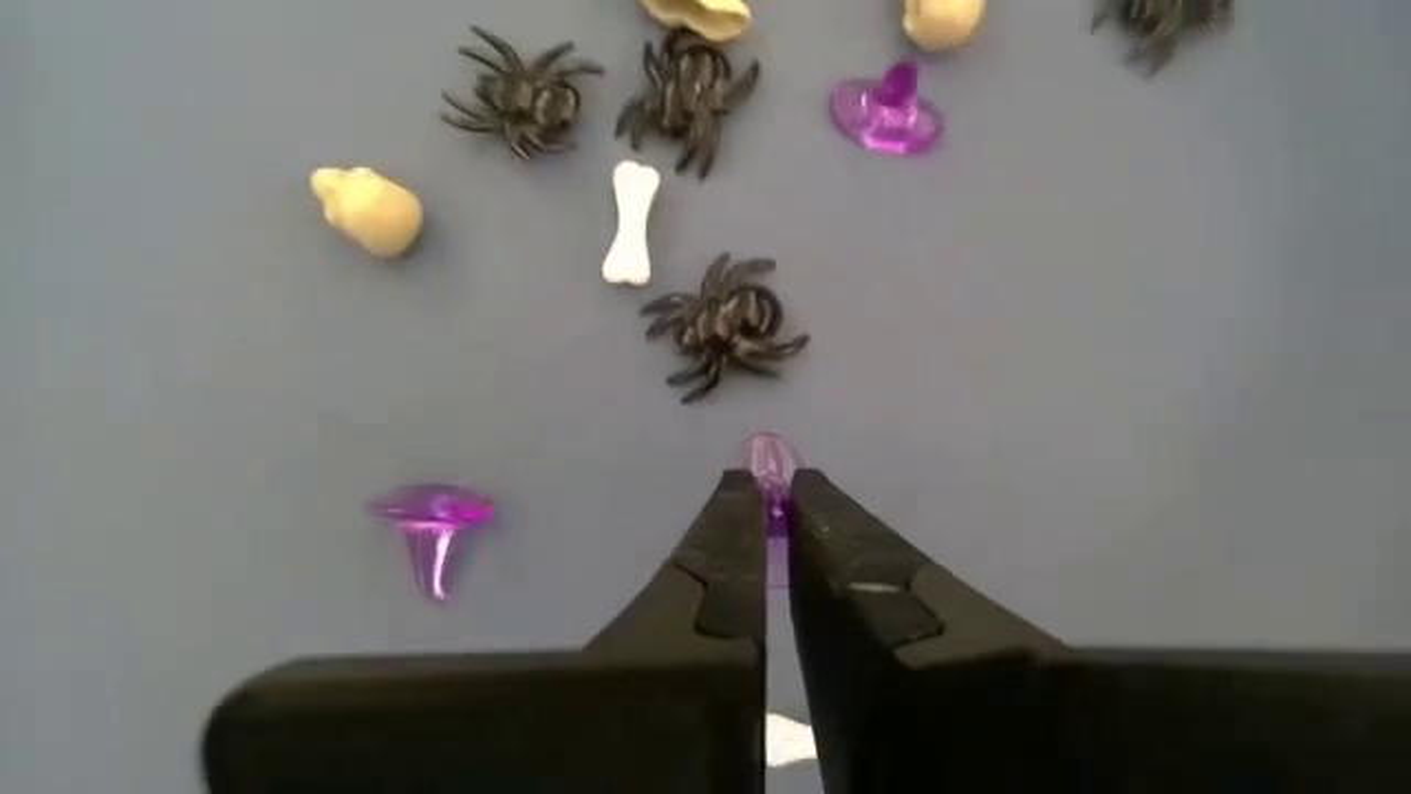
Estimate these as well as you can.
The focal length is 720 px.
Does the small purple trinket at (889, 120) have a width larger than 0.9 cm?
yep
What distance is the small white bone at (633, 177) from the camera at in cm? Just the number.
14.8
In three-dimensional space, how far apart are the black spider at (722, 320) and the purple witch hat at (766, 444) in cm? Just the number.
2.7
